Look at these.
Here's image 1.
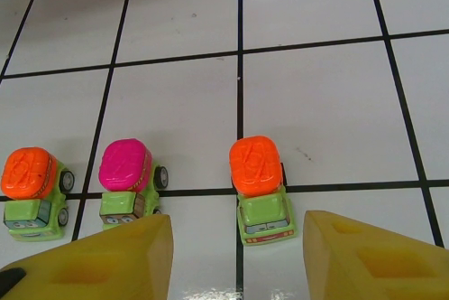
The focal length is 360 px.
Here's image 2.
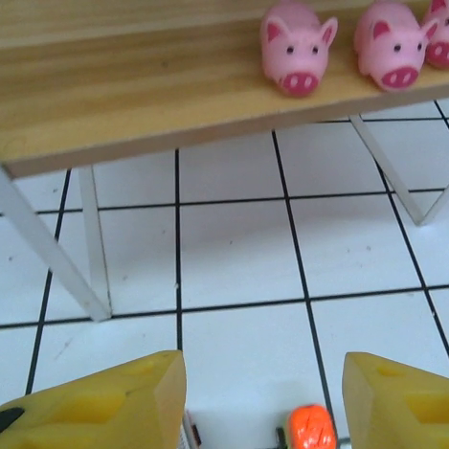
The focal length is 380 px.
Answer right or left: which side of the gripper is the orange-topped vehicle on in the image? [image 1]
left
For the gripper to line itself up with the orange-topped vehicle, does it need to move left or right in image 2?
right
